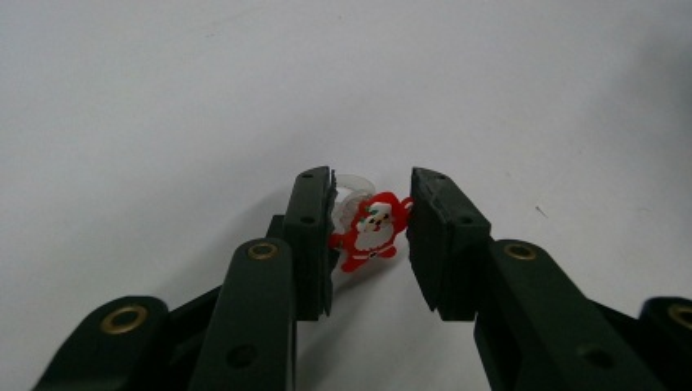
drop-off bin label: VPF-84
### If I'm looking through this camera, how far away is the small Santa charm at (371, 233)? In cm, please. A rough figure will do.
about 9 centimeters

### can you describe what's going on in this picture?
a dark two-fingered gripper reaches in from the bottom of the view over a plain white surface. between its fingertips is a little red and white santa figure with a clear, curved piece behind it.

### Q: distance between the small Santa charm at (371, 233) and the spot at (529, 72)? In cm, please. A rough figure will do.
about 13 centimeters

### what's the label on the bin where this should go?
VPF-84

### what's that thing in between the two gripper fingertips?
a small santa charm

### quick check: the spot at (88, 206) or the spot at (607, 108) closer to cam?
the spot at (88, 206)

